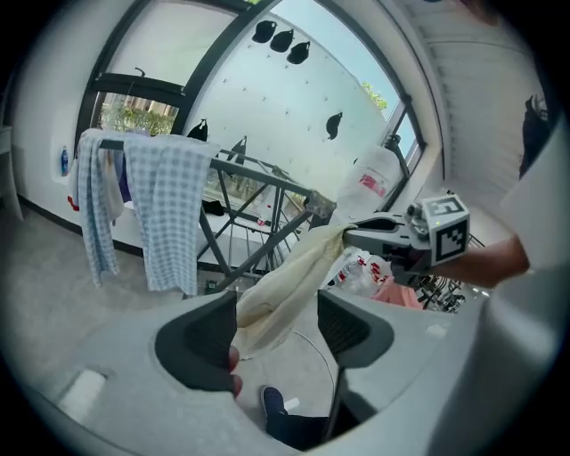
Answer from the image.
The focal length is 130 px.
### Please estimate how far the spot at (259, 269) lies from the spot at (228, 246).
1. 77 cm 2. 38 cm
2

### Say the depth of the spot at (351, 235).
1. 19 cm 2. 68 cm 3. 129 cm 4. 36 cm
1

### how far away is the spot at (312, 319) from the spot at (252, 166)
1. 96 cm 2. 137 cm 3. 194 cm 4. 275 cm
2

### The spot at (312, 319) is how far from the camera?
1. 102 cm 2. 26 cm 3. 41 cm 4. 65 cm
1

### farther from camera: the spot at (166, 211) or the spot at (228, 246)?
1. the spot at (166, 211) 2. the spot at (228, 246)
2

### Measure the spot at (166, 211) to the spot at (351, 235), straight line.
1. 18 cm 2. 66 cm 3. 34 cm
3

